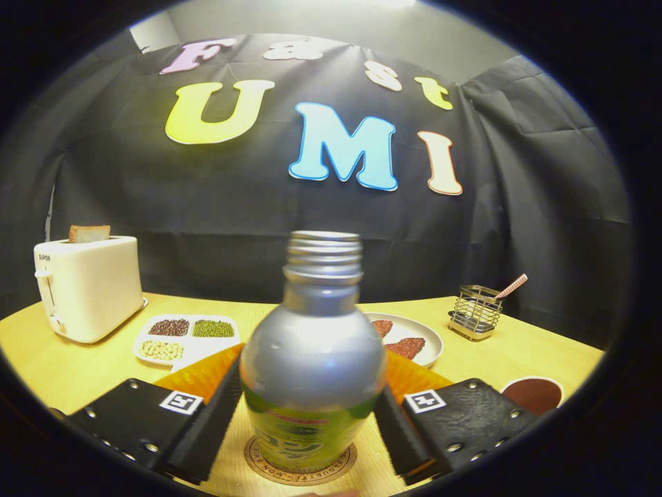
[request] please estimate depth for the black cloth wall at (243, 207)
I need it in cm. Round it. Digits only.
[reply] 51
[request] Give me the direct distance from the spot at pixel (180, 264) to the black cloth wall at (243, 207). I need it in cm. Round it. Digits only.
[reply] 23
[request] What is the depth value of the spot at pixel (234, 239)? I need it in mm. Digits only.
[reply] 503
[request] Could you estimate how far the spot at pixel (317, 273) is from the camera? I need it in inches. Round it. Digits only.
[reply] 3
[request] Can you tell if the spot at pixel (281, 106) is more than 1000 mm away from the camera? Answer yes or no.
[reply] no
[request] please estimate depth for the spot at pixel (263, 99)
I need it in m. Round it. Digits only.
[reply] 0.50
